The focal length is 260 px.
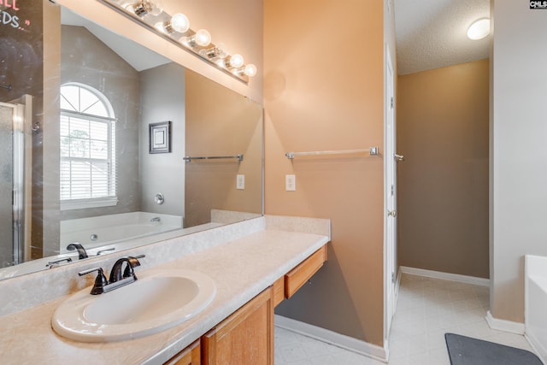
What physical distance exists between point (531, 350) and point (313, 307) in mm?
1502

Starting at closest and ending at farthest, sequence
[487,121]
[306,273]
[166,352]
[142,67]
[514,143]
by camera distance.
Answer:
[166,352] < [142,67] < [306,273] < [514,143] < [487,121]

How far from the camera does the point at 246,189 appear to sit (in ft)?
6.28

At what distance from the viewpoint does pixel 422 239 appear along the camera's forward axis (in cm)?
308

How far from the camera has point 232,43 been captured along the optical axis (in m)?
1.75

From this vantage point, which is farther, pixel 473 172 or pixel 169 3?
pixel 473 172

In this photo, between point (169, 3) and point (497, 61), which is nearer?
point (169, 3)

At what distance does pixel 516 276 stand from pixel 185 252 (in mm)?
2434

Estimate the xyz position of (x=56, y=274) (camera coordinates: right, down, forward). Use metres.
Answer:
(-0.73, 0.31, 0.86)

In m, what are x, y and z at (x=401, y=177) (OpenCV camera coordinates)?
(1.59, -0.06, 3.20)

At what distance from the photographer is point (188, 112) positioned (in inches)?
58.1

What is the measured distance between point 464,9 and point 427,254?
2498mm

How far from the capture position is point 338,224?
1784 millimetres

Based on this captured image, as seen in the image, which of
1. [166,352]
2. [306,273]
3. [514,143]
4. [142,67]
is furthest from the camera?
[514,143]

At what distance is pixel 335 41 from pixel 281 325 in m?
2.16

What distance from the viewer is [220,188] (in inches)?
67.4

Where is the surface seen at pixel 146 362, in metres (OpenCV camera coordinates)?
(-0.28, 0.40, 0.57)

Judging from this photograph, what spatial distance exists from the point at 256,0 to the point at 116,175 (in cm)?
174

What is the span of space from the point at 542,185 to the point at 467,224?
106 cm

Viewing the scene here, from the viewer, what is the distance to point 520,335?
1938 mm

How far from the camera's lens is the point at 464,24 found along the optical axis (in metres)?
2.37

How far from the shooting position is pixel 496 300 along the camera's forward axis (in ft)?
6.68

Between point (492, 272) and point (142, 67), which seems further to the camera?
point (492, 272)
